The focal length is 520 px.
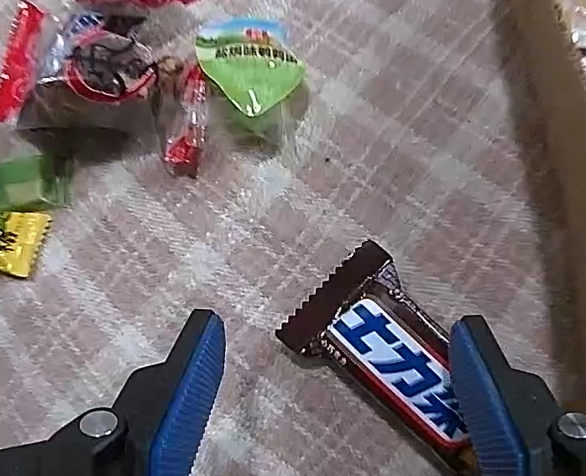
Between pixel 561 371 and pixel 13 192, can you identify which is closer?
pixel 561 371

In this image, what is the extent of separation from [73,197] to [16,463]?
0.448ft

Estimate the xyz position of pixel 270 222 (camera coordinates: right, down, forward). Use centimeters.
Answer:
(-0.8, -0.5, 17.7)

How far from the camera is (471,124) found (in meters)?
0.17

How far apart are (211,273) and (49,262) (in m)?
0.07

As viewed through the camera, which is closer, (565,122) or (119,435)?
(119,435)

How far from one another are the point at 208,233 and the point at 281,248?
0.03m

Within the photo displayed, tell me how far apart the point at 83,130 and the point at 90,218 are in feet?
0.13

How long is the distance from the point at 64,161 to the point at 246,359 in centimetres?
10.9

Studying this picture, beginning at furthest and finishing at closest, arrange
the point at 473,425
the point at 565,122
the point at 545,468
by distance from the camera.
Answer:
the point at 565,122, the point at 473,425, the point at 545,468

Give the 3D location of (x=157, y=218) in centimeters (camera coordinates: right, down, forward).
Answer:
(-4.9, -0.7, 18.4)

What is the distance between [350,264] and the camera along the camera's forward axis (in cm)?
15.7

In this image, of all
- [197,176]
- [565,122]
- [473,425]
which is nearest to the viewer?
[473,425]

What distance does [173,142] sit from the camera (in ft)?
0.59

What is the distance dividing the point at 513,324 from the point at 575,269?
0.088 feet

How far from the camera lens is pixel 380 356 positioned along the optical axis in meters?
0.14

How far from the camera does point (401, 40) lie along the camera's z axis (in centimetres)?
18.6

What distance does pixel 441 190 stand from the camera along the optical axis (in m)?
0.17

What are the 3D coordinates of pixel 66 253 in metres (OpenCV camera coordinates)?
(-0.087, 0.007, 0.186)

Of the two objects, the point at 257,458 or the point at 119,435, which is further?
the point at 257,458

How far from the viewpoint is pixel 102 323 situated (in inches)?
6.93

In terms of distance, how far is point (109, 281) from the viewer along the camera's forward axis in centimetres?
18.1

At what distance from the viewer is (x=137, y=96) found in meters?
0.17
